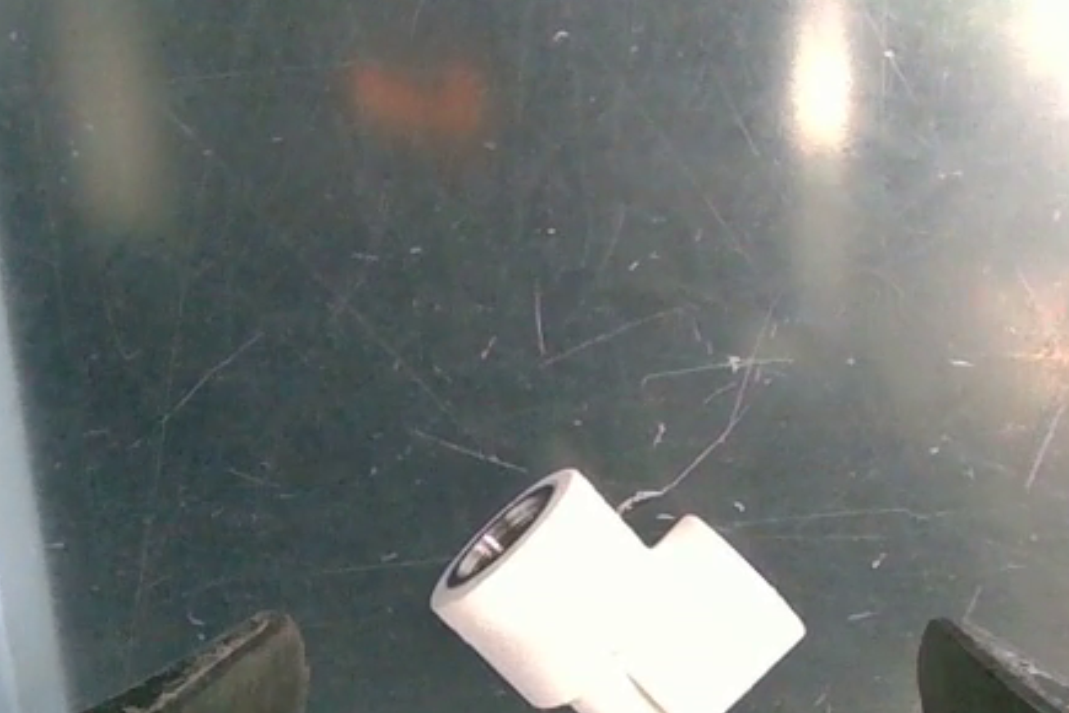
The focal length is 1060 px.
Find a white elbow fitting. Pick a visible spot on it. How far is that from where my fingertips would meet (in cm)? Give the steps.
Where the fingertips would meet: pixel (604, 612), depth ≈ 14.9 cm
White elbow fitting: pixel (632, 633), depth ≈ 19.4 cm
Ahead = object depth - fingertip depth = 19.4 - 14.9 = 4.5 cm
Right of the fingertips ≈ 0.4 cm
Down from the fingertips ≈ 0.9 cm
Distance = √(ahead² + right² + down²) = √(4.5² + 0.4² + 0.9²) = 4.6 cm
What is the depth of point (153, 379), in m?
0.207
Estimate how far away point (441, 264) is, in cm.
21.0
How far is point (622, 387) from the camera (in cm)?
22.1
